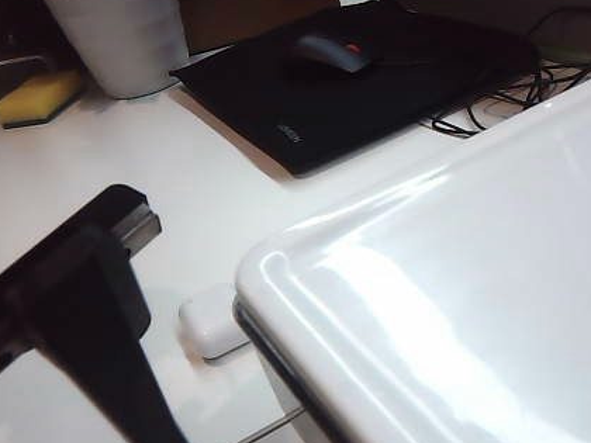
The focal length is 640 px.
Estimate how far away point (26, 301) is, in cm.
15.8
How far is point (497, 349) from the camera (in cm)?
13.5
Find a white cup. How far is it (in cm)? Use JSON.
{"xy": [123, 27], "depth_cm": 76.9}
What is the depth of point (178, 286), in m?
0.471
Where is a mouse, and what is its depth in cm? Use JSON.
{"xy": [345, 55], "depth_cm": 65.3}
